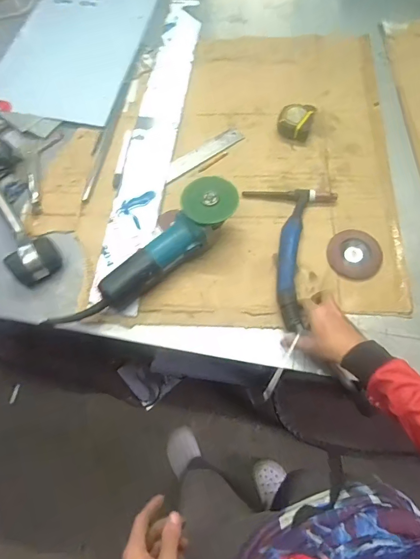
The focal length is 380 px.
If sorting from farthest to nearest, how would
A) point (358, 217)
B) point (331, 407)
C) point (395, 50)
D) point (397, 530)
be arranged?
point (331, 407) > point (395, 50) > point (358, 217) > point (397, 530)

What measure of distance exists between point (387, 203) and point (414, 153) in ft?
0.483

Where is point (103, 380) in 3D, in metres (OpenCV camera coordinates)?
(-0.396, 0.376, 1.422)

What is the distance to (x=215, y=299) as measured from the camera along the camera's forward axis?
0.684 metres

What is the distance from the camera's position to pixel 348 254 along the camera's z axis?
692 mm

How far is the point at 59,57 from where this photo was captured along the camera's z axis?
3.026 feet

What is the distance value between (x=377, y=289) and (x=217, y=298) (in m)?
0.280

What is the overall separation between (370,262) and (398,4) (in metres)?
0.903

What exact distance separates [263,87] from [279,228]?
1.276 feet

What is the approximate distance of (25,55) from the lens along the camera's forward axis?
928 millimetres

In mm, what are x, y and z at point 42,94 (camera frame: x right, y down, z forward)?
(-383, -425, 875)

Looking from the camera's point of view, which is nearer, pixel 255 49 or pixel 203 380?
pixel 255 49

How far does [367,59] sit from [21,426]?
1632 millimetres

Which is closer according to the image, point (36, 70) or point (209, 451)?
point (36, 70)

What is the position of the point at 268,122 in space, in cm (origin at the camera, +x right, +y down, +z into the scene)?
(13.1, -35.3, 85.7)

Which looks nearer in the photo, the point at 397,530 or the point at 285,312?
the point at 397,530

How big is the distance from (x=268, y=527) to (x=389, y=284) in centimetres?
42.7

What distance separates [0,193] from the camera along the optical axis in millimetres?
735

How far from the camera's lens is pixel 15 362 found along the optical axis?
1431mm

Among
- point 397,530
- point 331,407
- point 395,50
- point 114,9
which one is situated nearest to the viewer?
point 397,530

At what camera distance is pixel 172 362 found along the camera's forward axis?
1.389 metres

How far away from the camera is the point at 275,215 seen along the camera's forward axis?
0.741m
